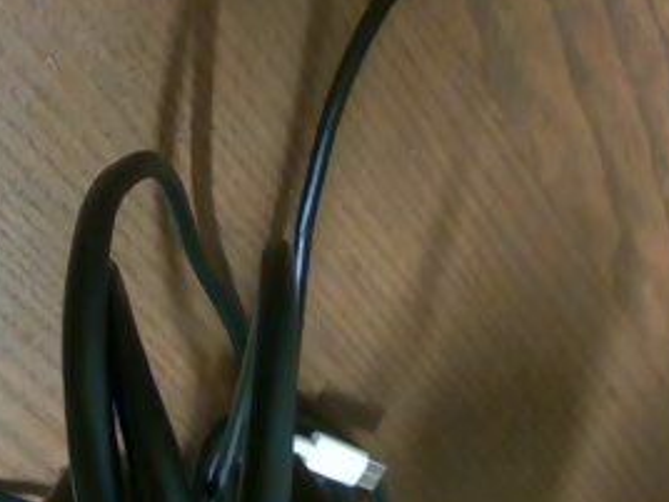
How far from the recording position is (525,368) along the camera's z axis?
0.857 feet

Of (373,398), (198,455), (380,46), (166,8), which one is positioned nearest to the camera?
(166,8)

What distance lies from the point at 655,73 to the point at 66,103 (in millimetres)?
158

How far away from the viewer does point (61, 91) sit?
16.8cm

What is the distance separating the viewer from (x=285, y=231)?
0.206 meters

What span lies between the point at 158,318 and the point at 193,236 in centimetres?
2.4

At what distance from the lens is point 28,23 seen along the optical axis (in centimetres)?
15.9

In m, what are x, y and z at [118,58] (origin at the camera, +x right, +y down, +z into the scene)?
(-0.047, -0.042, 0.171)

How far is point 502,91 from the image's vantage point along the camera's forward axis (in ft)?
0.709

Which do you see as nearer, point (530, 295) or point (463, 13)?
point (463, 13)

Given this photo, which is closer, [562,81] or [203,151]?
[203,151]

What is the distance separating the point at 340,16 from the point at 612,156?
95mm

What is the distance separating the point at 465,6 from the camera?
0.201 metres

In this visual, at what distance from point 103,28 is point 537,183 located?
4.97 inches

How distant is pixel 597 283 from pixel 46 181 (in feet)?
0.545

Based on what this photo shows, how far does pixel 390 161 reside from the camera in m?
0.210

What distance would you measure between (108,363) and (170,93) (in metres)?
0.115

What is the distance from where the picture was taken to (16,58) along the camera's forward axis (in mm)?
161

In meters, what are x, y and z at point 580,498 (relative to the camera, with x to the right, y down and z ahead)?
(0.082, 0.084, 0.298)

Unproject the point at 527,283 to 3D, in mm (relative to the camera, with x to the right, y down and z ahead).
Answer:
(54, 9, 247)

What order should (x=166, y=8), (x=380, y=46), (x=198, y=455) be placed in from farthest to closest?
1. (x=198, y=455)
2. (x=380, y=46)
3. (x=166, y=8)

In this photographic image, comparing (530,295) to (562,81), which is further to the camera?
(530,295)

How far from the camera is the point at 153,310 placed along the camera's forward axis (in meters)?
0.199
